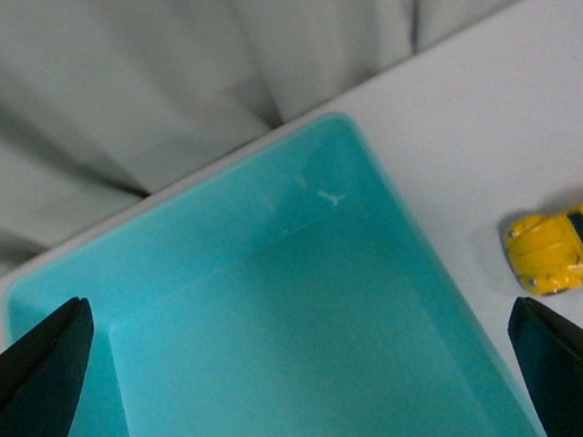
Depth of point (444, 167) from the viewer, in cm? 38.4 cm
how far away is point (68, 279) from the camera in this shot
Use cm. 32.5 cm
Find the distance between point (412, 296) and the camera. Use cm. 34.9 cm
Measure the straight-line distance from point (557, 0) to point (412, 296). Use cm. 26.2 cm
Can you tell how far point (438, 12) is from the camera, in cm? 38.3 cm
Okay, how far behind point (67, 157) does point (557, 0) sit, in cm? 6.0 cm
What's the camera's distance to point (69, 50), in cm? 26.0 cm
